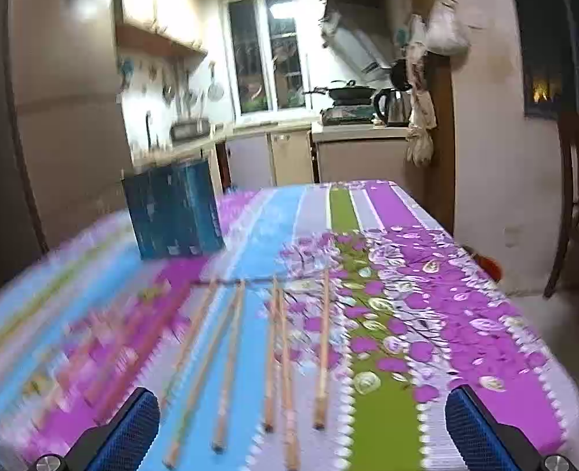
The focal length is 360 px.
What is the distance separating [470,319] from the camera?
11.09 inches

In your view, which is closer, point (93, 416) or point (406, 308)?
point (93, 416)

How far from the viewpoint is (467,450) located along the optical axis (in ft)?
0.264

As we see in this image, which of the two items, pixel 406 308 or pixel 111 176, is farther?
pixel 111 176

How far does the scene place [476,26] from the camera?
1.162 metres

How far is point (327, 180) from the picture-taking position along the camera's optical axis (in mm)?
1739

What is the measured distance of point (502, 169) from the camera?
1.363m

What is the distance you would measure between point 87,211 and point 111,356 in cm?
94.2

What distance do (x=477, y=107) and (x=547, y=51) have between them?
573 mm

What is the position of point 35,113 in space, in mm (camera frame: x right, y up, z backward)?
(-746, 391, -821)

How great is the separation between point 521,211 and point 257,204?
4.368ft

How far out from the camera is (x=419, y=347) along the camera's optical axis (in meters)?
0.262

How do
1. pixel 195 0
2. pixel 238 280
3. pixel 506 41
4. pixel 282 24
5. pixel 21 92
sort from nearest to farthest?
pixel 238 280 < pixel 21 92 < pixel 506 41 < pixel 195 0 < pixel 282 24

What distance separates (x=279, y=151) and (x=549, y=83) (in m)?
2.259

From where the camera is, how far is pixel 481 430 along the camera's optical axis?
0.074 meters

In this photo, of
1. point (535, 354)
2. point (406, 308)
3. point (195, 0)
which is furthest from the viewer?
point (195, 0)

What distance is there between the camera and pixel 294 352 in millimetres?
279

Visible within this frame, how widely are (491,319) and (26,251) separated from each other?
1176mm

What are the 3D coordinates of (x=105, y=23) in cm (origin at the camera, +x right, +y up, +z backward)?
(-72.5, 87.1, -110.4)

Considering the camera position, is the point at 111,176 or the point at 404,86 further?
the point at 404,86

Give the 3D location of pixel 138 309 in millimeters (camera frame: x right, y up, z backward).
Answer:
(-177, -82, -387)

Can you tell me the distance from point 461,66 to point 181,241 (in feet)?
4.348

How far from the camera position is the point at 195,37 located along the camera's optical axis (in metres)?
2.827
